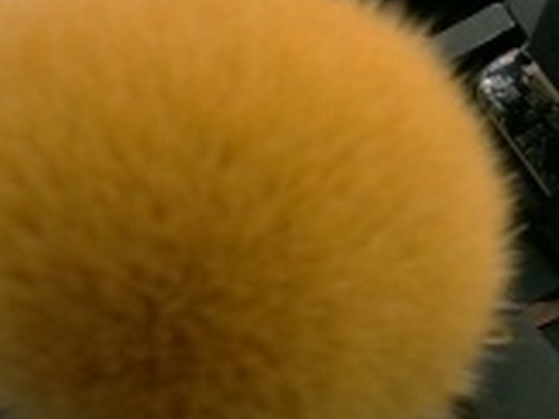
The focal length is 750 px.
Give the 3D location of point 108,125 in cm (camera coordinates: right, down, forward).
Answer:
(-1.3, -0.6, 5.5)

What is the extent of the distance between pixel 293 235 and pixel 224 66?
14 mm

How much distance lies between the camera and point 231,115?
0.057m

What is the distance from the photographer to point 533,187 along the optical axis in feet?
0.540

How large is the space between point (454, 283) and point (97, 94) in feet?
0.102

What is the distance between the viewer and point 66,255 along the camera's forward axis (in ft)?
0.174

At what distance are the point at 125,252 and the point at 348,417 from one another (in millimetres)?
21

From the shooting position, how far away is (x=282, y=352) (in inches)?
2.16

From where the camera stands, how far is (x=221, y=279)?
0.054m

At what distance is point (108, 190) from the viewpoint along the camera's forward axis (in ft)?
0.175

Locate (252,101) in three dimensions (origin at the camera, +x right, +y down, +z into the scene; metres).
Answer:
(-0.002, -0.008, 0.057)

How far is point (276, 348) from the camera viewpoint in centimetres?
5.5

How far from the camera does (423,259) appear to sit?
0.195 feet

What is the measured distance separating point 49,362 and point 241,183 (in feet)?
0.064

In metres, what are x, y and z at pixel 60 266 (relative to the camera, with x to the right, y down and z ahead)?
(-0.016, 0.004, 0.053)

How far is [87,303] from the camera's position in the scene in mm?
53

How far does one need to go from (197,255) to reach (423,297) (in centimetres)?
1.8
